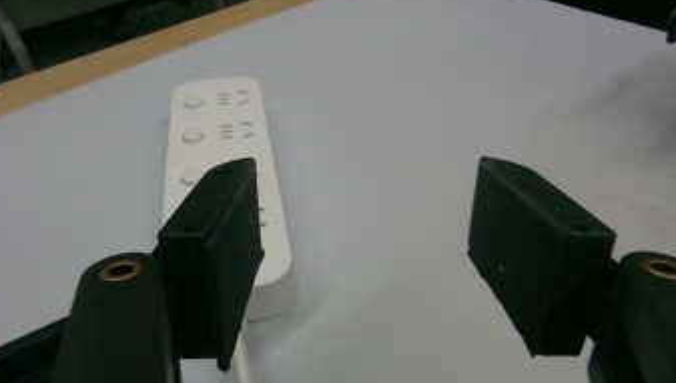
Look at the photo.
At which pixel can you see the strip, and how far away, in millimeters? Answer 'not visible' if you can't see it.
[213, 119], 315 mm
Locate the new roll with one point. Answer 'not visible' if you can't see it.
not visible
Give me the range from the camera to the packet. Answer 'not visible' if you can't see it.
not visible
